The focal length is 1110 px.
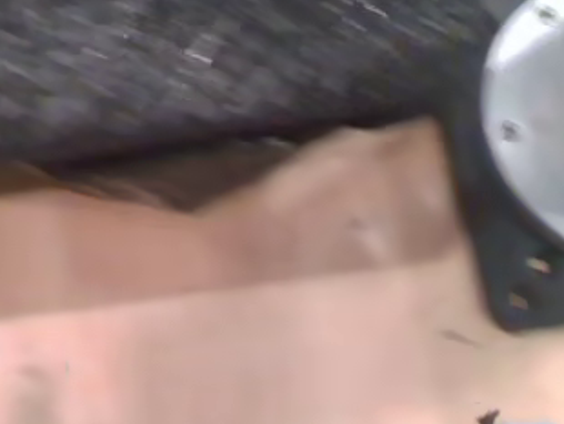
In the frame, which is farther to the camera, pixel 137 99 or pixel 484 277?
pixel 484 277

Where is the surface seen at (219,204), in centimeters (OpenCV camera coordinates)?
(-2.3, -0.3, 41.3)

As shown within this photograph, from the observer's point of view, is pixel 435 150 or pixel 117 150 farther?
pixel 435 150

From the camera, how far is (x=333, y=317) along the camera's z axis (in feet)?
1.343

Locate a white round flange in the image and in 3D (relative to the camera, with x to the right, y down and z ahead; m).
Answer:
(524,168), at (0.090, -0.017, 0.425)

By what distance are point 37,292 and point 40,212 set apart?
0.029m

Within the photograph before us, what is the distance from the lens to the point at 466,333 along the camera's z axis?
41.8 centimetres

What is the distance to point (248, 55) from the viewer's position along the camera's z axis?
32.8 centimetres

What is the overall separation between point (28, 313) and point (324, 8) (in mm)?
150

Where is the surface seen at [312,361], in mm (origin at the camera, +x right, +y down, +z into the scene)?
(10, 53, 403)

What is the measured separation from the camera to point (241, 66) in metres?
0.327

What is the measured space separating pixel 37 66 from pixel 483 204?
7.47 inches

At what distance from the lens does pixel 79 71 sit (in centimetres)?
31.6

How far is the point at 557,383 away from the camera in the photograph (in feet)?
1.376

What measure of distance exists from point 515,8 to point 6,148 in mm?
237

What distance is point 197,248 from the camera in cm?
40.6

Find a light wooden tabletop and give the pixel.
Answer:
(146, 413)

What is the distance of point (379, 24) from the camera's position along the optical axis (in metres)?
0.340

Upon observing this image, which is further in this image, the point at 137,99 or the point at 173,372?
the point at 173,372
